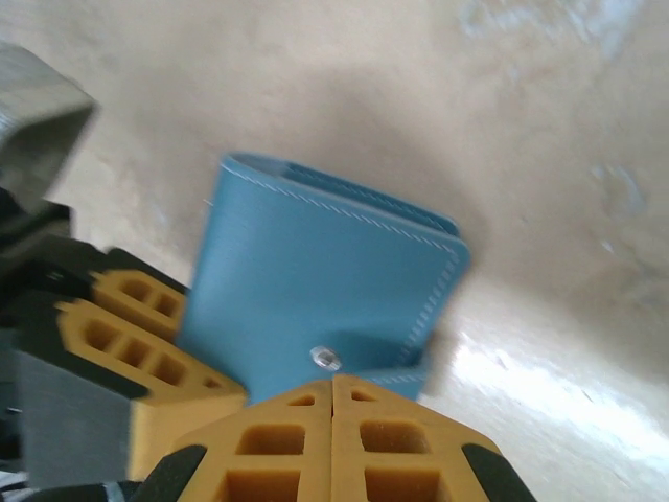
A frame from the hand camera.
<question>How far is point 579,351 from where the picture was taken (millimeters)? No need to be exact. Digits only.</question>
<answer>108</answer>
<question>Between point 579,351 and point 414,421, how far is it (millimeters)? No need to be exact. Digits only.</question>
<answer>63</answer>
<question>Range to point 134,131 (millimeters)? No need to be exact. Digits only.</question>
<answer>246</answer>
